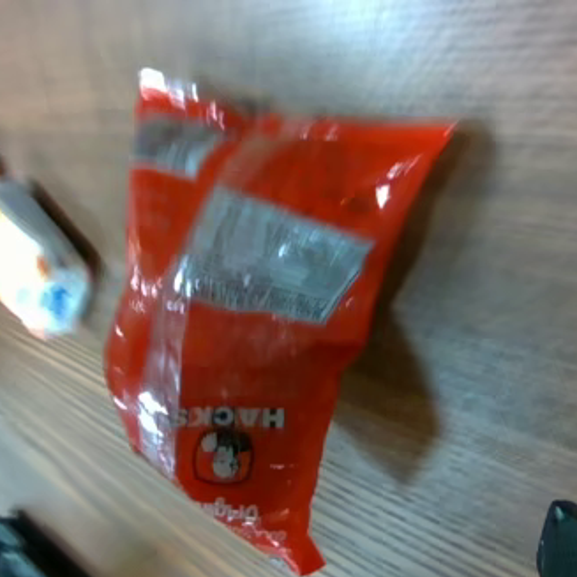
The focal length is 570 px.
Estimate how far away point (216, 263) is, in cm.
14.6
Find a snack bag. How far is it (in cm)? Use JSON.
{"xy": [272, 196], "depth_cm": 14.0}
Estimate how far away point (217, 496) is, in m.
0.164
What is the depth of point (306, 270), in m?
0.145
